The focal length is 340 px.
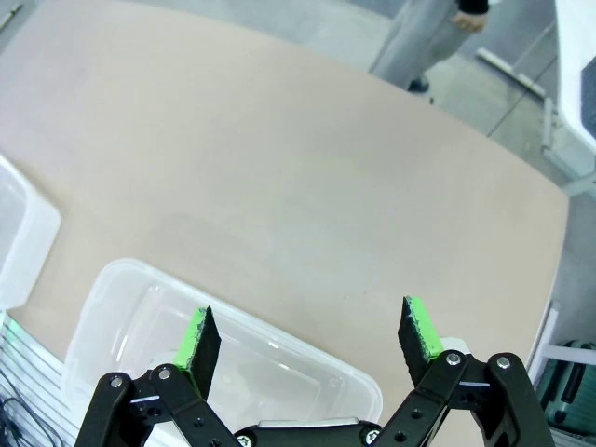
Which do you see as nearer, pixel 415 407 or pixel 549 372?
pixel 415 407

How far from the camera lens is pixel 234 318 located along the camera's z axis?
15.47 inches

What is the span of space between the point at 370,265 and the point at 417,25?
0.809m

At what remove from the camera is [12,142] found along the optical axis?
0.429 metres

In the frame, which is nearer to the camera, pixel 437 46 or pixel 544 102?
pixel 437 46

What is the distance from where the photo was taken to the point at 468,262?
16.76 inches

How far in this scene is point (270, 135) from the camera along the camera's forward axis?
0.444 m

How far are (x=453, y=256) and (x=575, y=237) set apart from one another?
4.918ft

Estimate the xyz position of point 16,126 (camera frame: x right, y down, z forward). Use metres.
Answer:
(-0.510, -0.188, 0.434)

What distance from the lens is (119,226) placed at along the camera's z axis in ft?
1.354

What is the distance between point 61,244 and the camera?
1.327 ft

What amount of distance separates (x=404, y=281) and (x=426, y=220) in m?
0.088

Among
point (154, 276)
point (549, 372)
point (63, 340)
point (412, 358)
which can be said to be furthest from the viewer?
point (549, 372)

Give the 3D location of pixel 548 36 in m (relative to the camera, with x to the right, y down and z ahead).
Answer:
(1.233, -0.956, 1.132)

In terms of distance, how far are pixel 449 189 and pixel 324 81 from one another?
23.9 centimetres

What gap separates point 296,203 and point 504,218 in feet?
1.018

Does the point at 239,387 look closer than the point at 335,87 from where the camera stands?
Yes

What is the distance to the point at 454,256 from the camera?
1.399 feet

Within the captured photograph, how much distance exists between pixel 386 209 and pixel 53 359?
1.730 feet

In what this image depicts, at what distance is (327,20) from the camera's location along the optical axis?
1473 millimetres

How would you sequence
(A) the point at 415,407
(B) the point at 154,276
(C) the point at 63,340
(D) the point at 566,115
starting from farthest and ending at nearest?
(D) the point at 566,115 > (C) the point at 63,340 > (B) the point at 154,276 > (A) the point at 415,407

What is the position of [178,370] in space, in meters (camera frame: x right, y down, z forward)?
(-0.038, 0.045, 0.097)

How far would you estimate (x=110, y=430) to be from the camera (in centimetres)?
7.1
